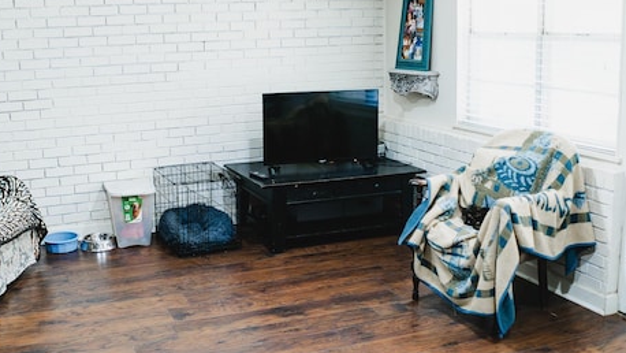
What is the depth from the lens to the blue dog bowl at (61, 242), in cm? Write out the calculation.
Opposite edges: (42, 243), (79, 243)
True span across the view ≈ 26.3 cm
Span in the image = 79 − 42 = 37 px
Focal length ≈ 770 px
Depth = focal length × true span ÷ span in the image = 770 × 26.3 ÷ 37 = 547.3 cm
